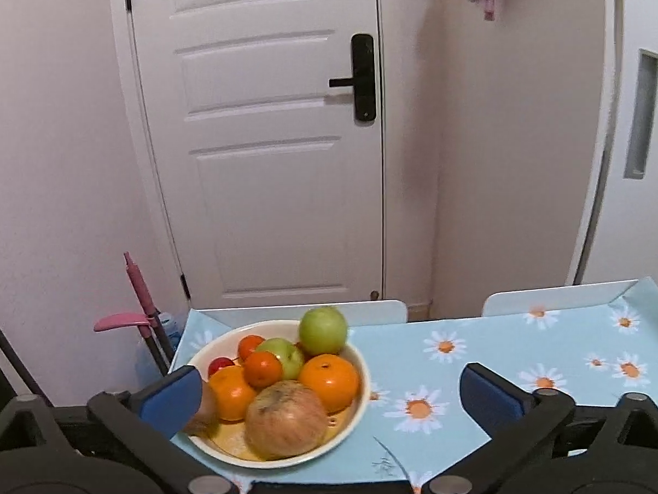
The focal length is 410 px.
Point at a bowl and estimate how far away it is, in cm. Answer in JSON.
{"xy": [340, 429], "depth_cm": 38.3}
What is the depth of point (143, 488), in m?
0.056
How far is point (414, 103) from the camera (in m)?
1.191
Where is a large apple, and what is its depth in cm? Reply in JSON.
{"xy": [322, 327], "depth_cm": 41.9}
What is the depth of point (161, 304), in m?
1.435
